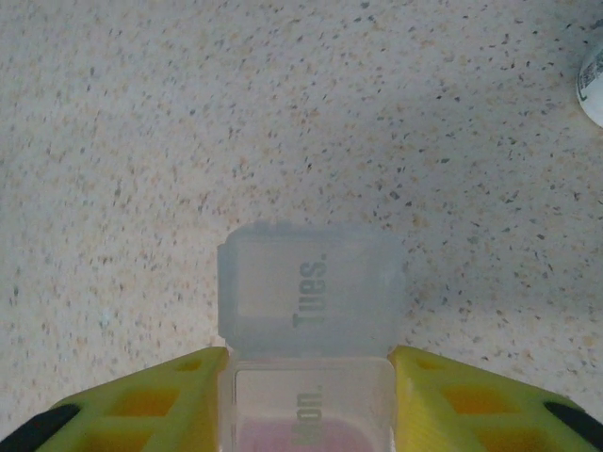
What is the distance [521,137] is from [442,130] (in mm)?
35

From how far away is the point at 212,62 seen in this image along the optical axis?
21.1 centimetres

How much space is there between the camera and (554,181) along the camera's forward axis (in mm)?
161

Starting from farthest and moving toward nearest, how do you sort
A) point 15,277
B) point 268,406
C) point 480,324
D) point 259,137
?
point 15,277
point 259,137
point 480,324
point 268,406

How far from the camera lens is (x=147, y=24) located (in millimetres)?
226

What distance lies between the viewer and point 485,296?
15.9 cm

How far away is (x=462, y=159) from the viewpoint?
0.561 feet

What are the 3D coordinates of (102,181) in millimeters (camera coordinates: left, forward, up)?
(117, 214, 28)

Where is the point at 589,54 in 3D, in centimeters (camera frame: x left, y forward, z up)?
(-12.7, 16.2, 7.8)

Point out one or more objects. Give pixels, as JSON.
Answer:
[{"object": "clear two-compartment pill box", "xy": [309, 311]}]

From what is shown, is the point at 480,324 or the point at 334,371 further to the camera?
the point at 480,324

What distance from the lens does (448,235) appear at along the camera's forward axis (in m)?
0.167

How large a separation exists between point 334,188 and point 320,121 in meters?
0.037

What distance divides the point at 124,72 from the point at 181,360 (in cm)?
20.6

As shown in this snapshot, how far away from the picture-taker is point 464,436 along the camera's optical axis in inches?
2.13

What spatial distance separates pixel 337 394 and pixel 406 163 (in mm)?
117

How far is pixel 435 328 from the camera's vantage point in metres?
0.162

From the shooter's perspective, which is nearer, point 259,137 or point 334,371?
point 334,371
